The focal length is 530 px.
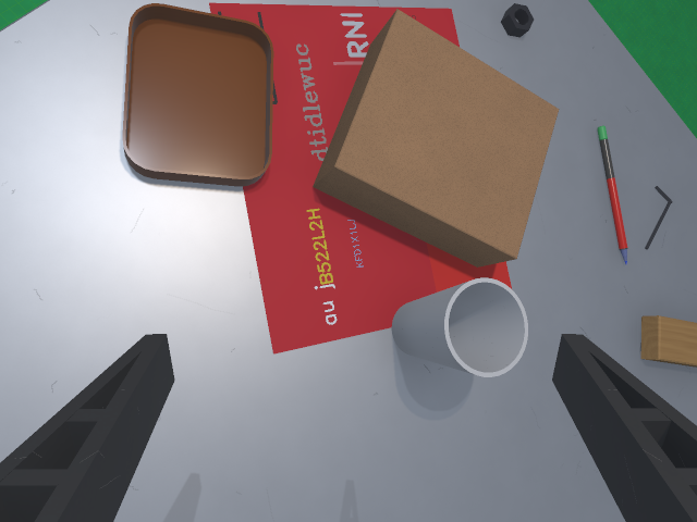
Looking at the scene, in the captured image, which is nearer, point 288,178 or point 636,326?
point 288,178

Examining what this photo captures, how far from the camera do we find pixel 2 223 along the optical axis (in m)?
0.349

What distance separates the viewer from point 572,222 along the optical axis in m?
0.518

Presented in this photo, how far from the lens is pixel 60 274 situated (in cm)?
35.7

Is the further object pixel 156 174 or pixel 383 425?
pixel 383 425

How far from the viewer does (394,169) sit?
392 mm

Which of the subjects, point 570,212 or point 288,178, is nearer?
point 288,178

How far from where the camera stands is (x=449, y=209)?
1.326 feet

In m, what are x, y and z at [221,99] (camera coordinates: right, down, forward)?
(-0.098, -0.125, 0.408)

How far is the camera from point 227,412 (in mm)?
383

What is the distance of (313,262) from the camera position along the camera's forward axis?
42.0 cm

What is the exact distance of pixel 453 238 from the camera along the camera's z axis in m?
0.427

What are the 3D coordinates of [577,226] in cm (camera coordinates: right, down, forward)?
(22.6, -3.4, 52.0)

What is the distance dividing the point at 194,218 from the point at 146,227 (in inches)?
1.35

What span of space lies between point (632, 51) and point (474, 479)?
200.4cm

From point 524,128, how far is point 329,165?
0.562 feet

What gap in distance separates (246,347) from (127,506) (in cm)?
12.9
